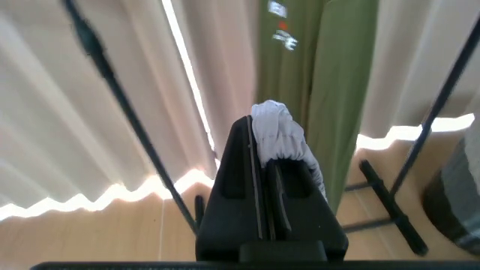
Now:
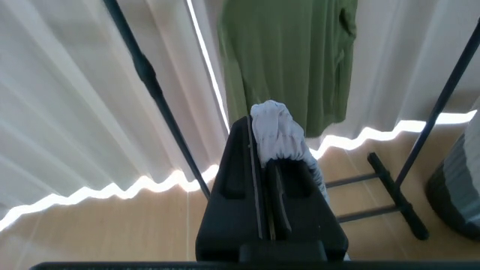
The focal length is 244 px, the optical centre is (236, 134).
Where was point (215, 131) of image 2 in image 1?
[194, 134]
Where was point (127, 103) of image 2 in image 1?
[93, 99]
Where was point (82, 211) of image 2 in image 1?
[44, 224]
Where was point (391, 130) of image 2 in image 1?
[384, 136]
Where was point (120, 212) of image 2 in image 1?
[87, 225]
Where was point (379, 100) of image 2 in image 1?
[371, 102]
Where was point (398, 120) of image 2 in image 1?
[391, 125]
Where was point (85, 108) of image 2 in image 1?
[43, 103]
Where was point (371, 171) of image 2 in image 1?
[363, 180]
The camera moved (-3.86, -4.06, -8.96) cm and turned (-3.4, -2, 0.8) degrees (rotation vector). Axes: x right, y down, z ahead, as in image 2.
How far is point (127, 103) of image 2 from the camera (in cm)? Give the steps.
Same point in image 1: (93, 99)
Lens distortion: small
Corrected for the turn = (93, 99) rotated by (3.4, 2, -0.8) degrees = (102, 87)
Shift in x = 102 - 127 = -25 px
Pixels from centre = 102 - 236 = -134 px
Depth = (focal length · move right - pixels from centre · move ahead) / shift = (244 · (-3.86) - (-134) · (-8.96)) / (-25) = (-941.84 - 1200.64) / (-25) = -2142.48 / (-25) = 85.7 cm
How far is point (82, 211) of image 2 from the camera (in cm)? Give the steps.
Same point in image 1: (44, 224)
Lens distortion: small
Corrected for the turn = (44, 224) rotated by (3.4, 2, -0.8) degrees = (62, 208)
Shift in x = 62 - 82 = -20 px
Pixels from centre = 62 - 236 = -174 px
Depth = (focal length · move right - pixels from centre · move ahead) / shift = (244 · (-3.86) - (-174) · (-8.96)) / (-20) = (-941.84 - 1559.04) / (-20) = -2500.88 / (-20) = 125.0 cm
